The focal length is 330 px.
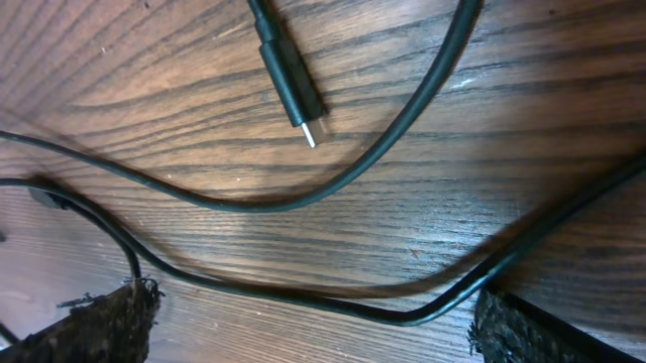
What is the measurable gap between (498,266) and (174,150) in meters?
0.125

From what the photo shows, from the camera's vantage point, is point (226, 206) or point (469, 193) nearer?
point (469, 193)

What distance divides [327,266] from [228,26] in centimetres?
8.8

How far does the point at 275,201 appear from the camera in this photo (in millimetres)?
121

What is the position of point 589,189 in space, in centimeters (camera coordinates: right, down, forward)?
(6.0, 0.2, 7.2)

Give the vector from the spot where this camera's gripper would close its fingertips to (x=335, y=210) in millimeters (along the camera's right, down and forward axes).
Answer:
(5, -25, 14)

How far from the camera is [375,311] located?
119 mm

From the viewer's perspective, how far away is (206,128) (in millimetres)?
122

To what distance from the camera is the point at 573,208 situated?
75 mm

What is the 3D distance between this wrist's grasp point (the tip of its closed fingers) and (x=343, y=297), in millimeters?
34

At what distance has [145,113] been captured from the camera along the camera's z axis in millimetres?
134

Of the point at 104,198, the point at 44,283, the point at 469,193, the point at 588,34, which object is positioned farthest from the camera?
the point at 44,283

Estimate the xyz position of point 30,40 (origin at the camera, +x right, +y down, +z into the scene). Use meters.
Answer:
(-0.136, -0.065, 0.153)

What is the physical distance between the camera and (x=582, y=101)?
0.067 metres

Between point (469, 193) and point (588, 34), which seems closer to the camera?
point (588, 34)

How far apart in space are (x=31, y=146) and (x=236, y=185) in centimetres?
16.4

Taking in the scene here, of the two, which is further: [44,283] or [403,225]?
[44,283]

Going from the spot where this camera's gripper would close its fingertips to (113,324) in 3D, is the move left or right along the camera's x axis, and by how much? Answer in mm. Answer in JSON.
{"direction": "left", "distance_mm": 48}

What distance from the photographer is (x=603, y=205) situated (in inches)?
2.87

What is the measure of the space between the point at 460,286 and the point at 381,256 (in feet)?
0.083

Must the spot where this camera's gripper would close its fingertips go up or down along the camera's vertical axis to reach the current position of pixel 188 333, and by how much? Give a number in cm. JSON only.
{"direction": "down", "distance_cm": 6.2}

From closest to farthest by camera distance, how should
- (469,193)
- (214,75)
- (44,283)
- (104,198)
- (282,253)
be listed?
(469,193) < (214,75) < (282,253) < (104,198) < (44,283)

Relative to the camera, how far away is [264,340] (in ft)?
0.543

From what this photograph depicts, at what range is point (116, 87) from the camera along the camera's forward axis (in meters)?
0.137

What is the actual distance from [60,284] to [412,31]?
0.358m

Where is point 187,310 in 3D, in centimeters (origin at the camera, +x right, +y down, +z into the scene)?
(-7.9, 7.7, 19.3)
